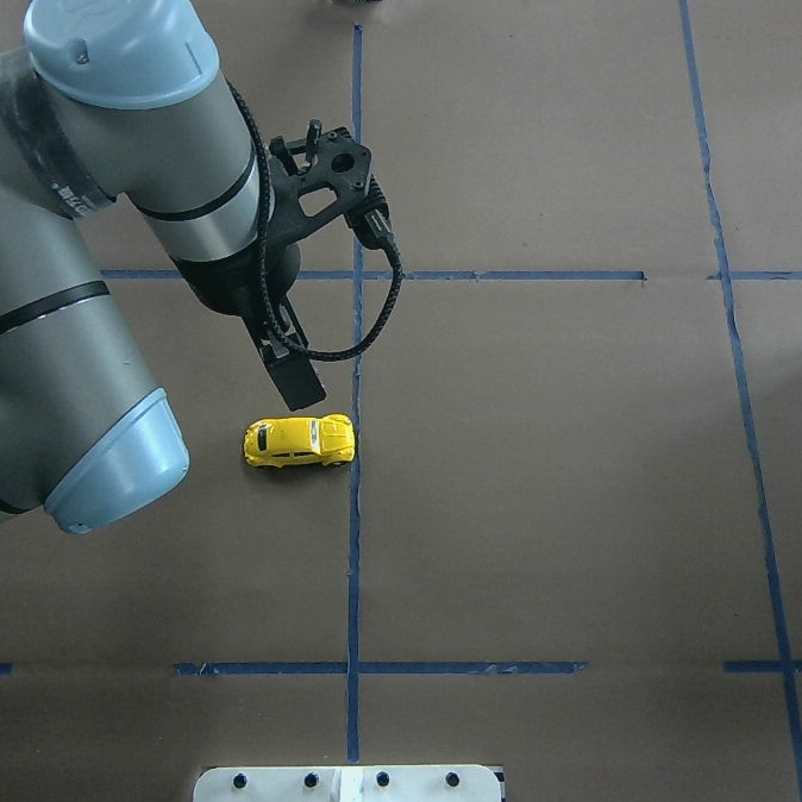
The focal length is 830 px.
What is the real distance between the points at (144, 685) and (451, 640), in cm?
28.0
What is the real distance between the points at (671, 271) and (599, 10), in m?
0.37
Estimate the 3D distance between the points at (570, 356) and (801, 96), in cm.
44.8
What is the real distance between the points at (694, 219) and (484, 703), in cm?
56.6
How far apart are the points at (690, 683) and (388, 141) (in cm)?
64.8
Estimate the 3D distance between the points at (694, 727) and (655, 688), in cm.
4.4
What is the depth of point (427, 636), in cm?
76.6
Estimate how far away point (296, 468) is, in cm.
81.9
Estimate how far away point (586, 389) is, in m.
0.85
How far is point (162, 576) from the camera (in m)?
0.79
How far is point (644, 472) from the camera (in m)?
0.82
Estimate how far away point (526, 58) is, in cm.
100.5
